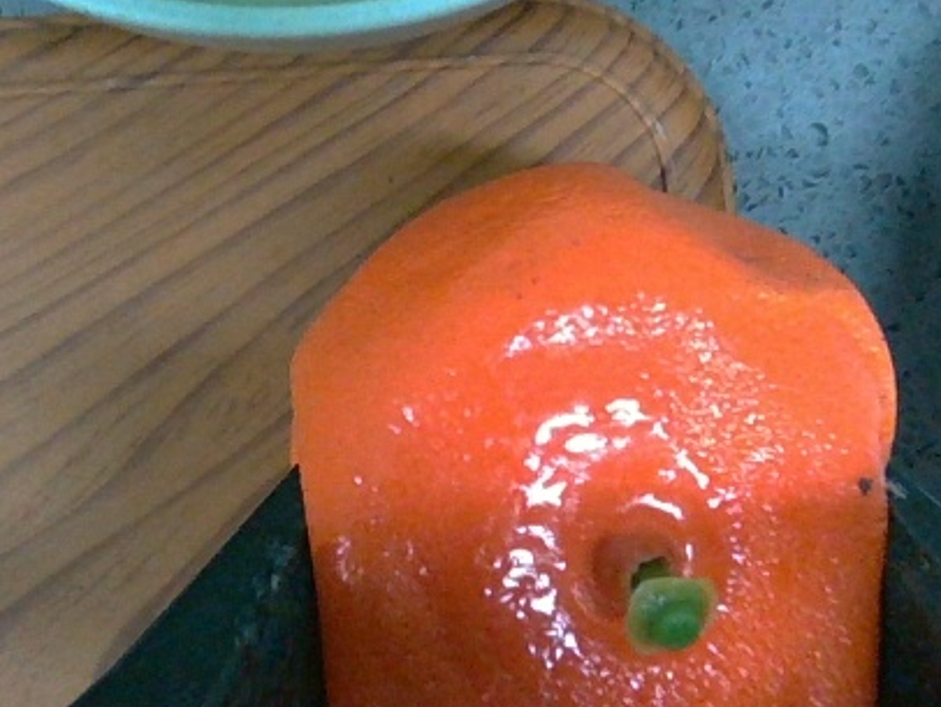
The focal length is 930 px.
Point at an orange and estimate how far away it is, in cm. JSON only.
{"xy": [596, 411], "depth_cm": 7.7}
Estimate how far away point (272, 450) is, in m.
0.135
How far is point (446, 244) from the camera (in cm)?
8.8
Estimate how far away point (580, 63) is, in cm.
14.6
